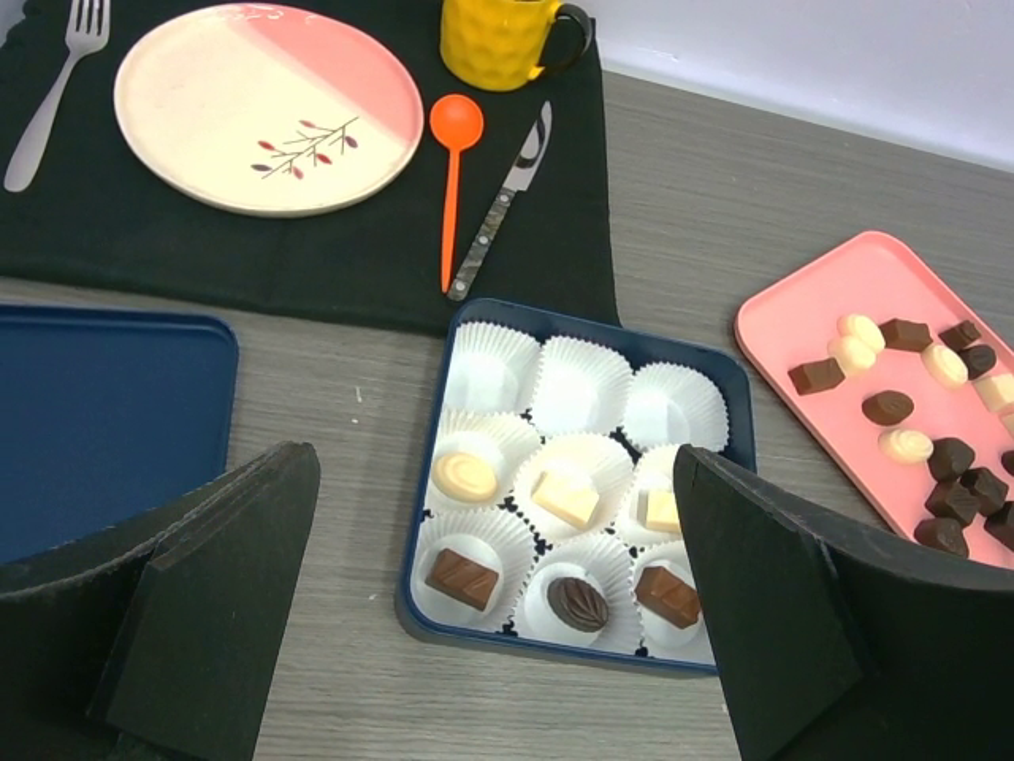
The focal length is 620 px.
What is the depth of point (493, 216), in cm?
44.4
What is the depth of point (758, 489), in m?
0.11
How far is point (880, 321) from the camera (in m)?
0.50
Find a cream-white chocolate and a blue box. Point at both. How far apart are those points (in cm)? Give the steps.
Cream-white chocolate: pixel (910, 447), depth: about 42.9 cm
Blue box: pixel (642, 349), depth: about 38.6 cm
Offset in the image plane: about 20.8 cm
Depth offset = 42.9 - 38.6 = 4.3 cm
Distance = sqrt(offset in the image plane^2 + depth offset^2) = sqrt(20.8^2 + 4.3^2) = 21.2 cm
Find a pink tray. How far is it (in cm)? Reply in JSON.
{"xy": [872, 276], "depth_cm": 52.0}
